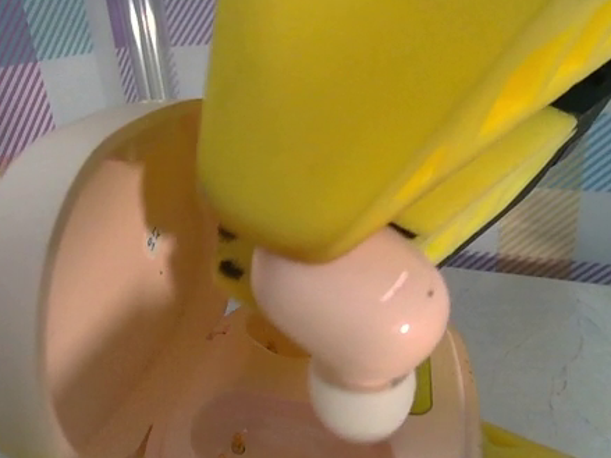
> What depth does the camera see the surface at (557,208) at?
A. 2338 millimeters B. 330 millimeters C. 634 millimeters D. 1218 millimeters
C
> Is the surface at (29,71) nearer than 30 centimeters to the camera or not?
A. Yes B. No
B
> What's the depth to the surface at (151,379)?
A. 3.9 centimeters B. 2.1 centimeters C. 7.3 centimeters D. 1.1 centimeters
C
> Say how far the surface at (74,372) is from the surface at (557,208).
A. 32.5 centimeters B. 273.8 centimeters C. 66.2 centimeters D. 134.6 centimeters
C
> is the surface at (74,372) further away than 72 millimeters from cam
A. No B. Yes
A
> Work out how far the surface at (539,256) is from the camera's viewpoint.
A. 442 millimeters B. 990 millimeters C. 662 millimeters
C
